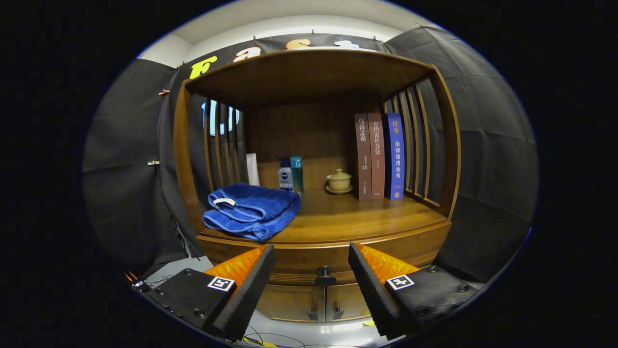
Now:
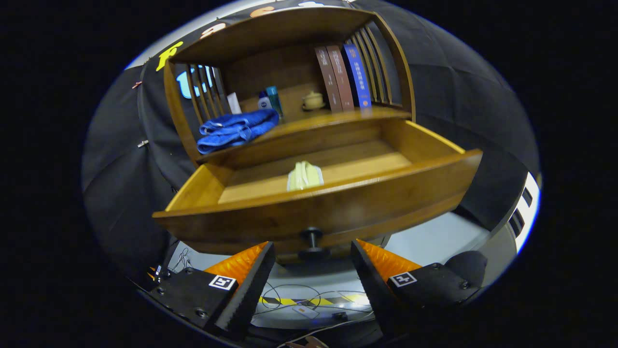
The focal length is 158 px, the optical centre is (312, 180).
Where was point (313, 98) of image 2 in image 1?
[339, 180]
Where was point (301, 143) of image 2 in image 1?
hidden
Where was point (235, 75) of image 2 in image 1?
[260, 127]
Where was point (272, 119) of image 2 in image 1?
[292, 207]
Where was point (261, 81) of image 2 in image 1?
[287, 143]
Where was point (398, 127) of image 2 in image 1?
hidden
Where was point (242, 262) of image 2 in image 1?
on the gripper
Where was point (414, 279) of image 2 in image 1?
on the gripper
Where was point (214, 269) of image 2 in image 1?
on the gripper
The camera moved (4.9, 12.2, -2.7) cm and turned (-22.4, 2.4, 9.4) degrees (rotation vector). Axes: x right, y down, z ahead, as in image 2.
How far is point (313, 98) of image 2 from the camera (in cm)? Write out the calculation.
In image 1: (339, 180)
Lens distortion: too large to triangulate
Depth ≈ 46.8 cm
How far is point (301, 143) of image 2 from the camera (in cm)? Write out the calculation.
In image 1: hidden, so can't triangulate
Depth ≈ 44.5 cm
